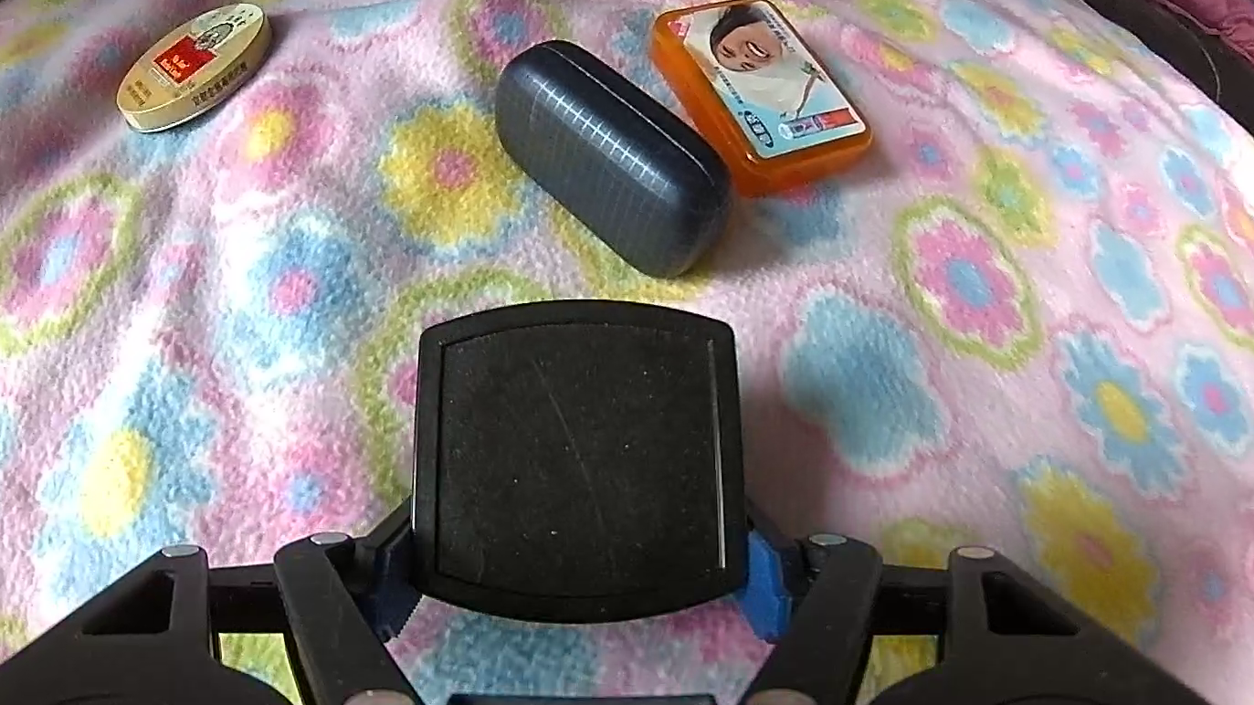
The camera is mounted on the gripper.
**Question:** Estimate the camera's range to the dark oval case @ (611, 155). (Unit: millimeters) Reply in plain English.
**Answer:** The distance from the camera to the dark oval case @ (611, 155) is 190 mm.

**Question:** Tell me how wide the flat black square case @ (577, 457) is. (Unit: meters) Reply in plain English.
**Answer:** In reality, the flat black square case @ (577, 457) is 0.06 m wide.

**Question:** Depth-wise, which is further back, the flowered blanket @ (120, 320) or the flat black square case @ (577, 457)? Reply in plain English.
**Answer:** Between the flowered blanket @ (120, 320) and the flat black square case @ (577, 457), the one lying at greater depth is the flowered blanket.

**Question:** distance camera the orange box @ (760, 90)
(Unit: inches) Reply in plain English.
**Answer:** The camera sees the orange box @ (760, 90) at a depth of 9 in.

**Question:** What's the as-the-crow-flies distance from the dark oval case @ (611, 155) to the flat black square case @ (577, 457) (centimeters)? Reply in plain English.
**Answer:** The distance from the dark oval case @ (611, 155) to the flat black square case @ (577, 457) is 10 cm.

